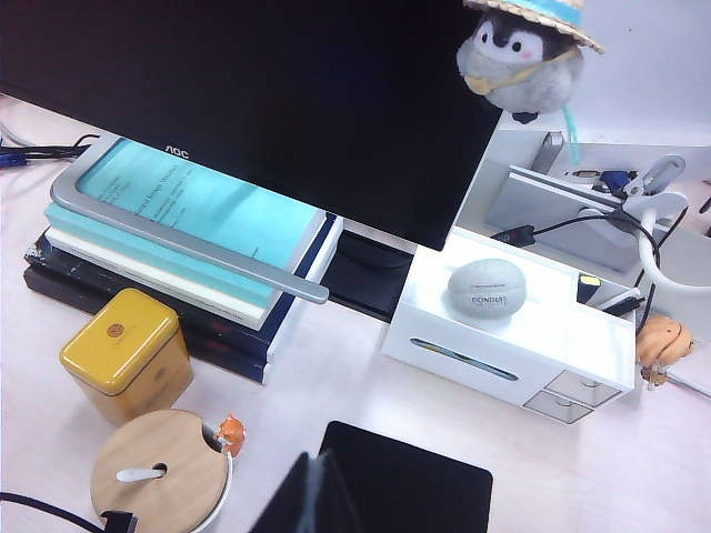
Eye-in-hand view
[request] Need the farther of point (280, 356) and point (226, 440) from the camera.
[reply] point (280, 356)
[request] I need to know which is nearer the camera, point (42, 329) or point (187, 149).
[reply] point (187, 149)
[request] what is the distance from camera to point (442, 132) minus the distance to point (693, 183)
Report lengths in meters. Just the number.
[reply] -0.497
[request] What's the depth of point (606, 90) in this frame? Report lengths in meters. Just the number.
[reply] 0.579
